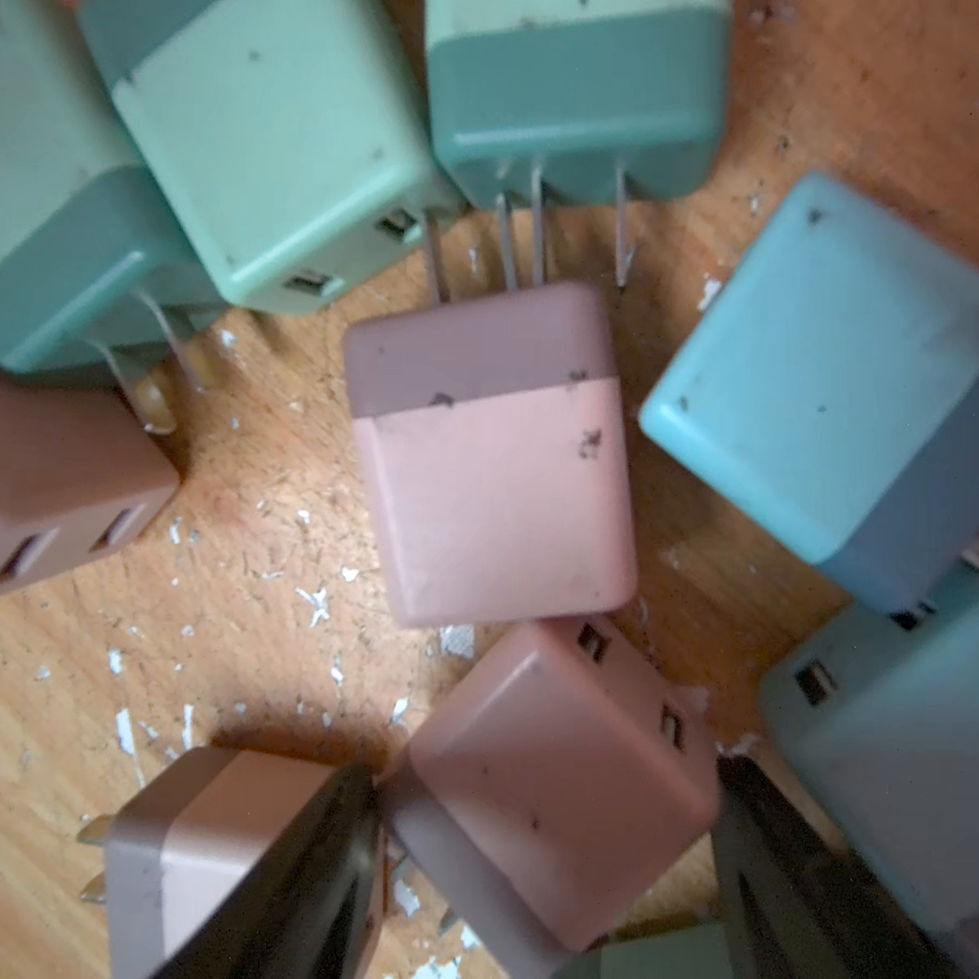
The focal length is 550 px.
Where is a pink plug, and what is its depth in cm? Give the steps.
Position in the image: (559, 787)
Edges: (452, 690), (648, 886)
Size in the image = √((648 − 452)² + (886 − 690)²) = 277 px
Physical size ≈ 4.1 cm
Depth = focal length × physical size ÷ size in the image = 550 × 4.1 ÷ 277 = 8.1 cm
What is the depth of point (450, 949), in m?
0.125
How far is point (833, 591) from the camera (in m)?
0.101
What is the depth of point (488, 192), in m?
0.086
